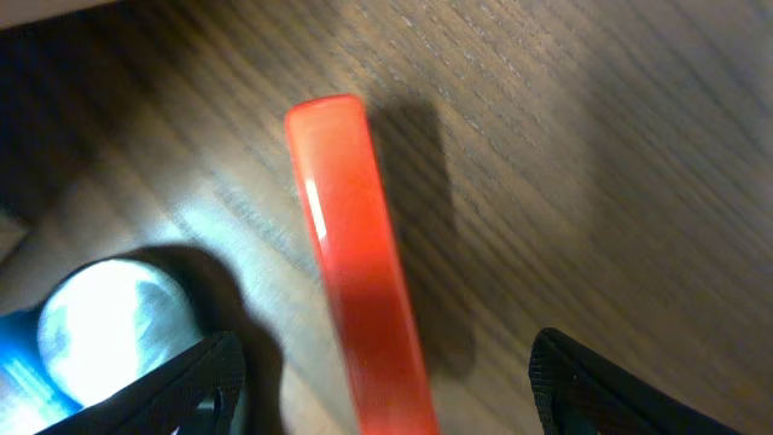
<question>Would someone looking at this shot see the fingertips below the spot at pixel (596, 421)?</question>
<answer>No.</answer>
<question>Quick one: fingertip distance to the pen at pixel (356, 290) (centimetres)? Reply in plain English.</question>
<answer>Measured at the fingertips, my distance to the pen at pixel (356, 290) is 1.8cm.</answer>
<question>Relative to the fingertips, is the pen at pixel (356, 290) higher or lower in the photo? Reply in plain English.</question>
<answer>In the photo, the pen at pixel (356, 290) appears higher than the fingertips.</answer>
